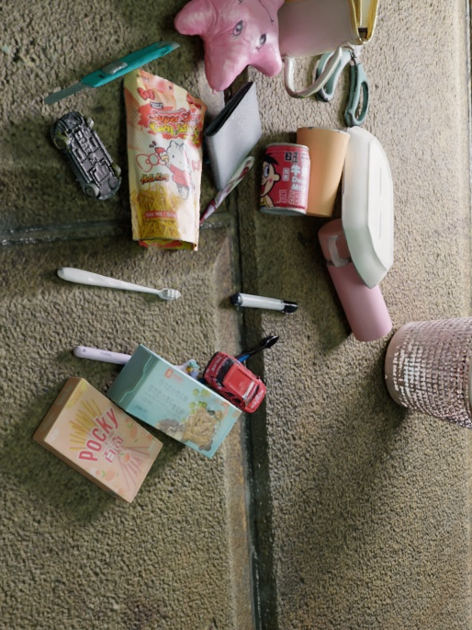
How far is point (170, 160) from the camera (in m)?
0.998
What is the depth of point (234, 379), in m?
1.119
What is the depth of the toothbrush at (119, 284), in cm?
101.4
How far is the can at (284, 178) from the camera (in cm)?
118.5
